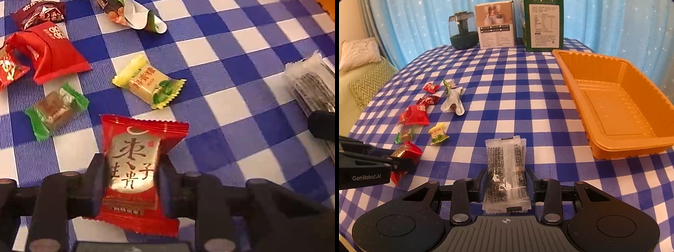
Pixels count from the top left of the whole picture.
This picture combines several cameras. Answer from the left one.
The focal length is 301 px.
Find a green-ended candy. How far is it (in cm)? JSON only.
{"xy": [57, 110], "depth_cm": 19.1}
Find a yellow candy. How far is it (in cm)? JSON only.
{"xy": [149, 84], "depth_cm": 20.8}
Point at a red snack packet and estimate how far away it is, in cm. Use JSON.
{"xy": [138, 138], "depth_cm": 14.6}
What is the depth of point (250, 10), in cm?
27.6
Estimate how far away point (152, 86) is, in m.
0.207
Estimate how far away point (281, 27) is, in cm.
26.4
